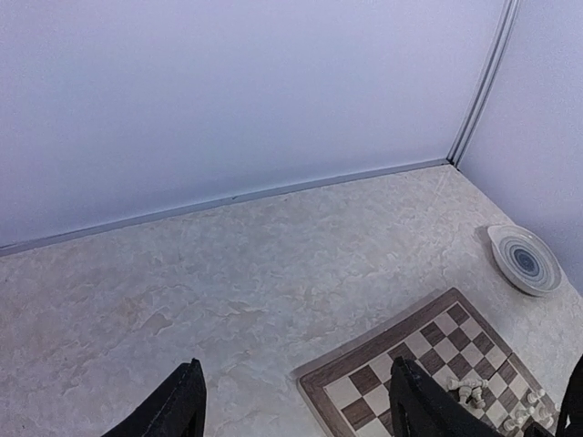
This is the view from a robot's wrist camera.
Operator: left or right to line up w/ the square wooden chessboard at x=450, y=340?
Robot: Pretty sure it's right.
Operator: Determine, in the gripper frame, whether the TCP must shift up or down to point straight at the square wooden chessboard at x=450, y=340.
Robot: You'd move down.
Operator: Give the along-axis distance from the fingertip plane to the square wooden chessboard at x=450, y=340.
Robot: About 206 mm along the axis.
